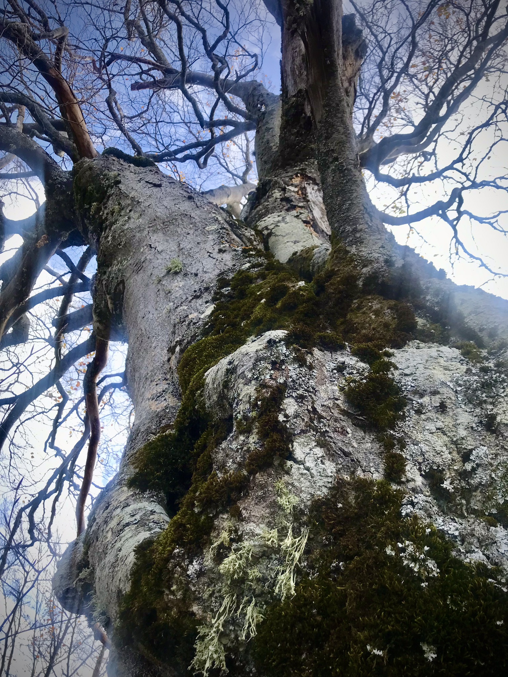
The distance separating the pale green lichen located at <290, 562> and the surface at <395, 407> is roughly 23.9 cm.
The front-to-back separation from the pale green lichen located at <290, 562> back to the surface at <395, 407> is 11.7 cm.
Measured from the camera, the surface at <166, 560> is 51.7 cm away.
The distance separating the surface at <304, 578> and the surface at <166, 560> is roughly 17.1 cm.
The z-distance from the camera to the surface at <443, 571> is 41.0 cm.
Looking through the camera, the surface at <304, 578> is about 44.8 cm away.
